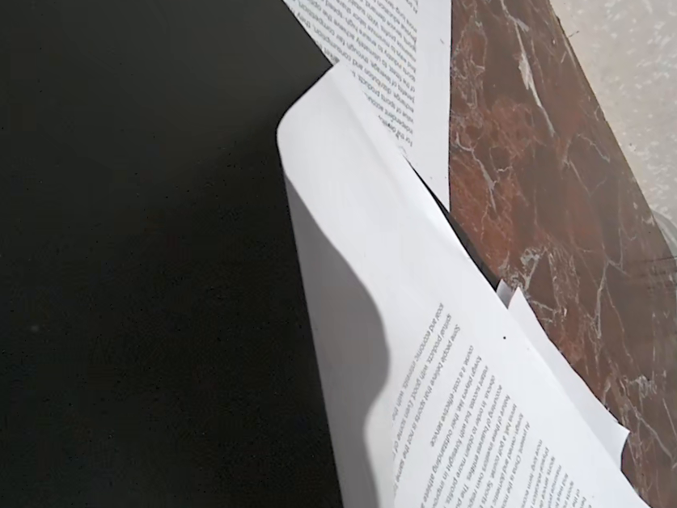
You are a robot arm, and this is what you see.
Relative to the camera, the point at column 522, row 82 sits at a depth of 0.389 m.
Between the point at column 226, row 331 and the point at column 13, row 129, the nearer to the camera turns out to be the point at column 13, row 129.
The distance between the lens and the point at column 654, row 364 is 0.539 m.
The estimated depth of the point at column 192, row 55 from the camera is 0.185 m.
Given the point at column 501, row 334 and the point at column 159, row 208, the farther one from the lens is the point at column 501, row 334.
